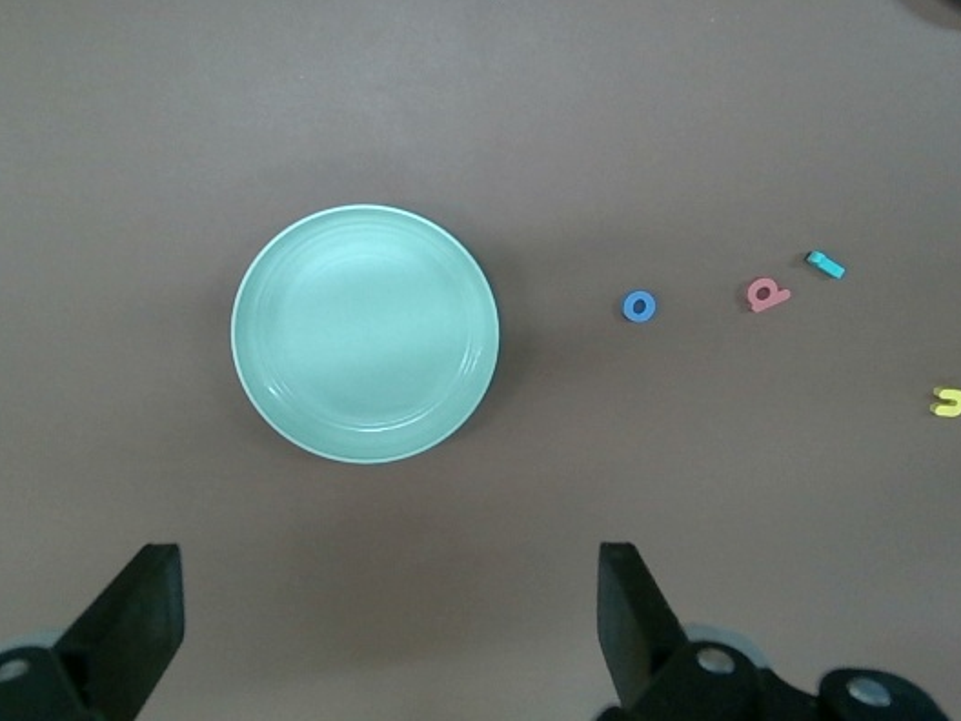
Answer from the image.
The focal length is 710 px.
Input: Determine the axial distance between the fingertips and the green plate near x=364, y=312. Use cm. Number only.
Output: 37.8
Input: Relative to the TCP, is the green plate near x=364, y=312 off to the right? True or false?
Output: False.
